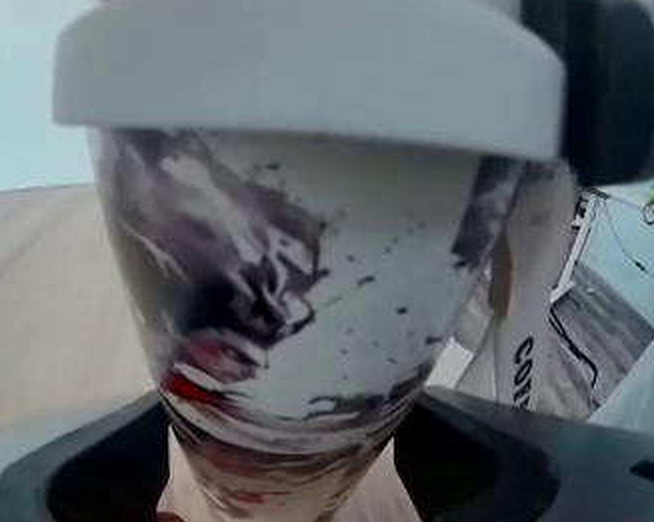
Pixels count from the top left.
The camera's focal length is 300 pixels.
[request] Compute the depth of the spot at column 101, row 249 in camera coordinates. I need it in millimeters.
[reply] 308 millimeters
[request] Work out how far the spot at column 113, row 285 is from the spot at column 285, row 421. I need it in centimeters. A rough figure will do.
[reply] 28 centimeters
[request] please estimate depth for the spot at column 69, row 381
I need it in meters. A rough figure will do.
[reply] 0.15 meters
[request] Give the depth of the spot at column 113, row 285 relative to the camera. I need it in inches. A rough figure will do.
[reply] 10 inches
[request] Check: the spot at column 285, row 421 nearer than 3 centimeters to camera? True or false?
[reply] False
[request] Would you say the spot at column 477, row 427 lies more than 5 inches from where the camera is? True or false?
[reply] False
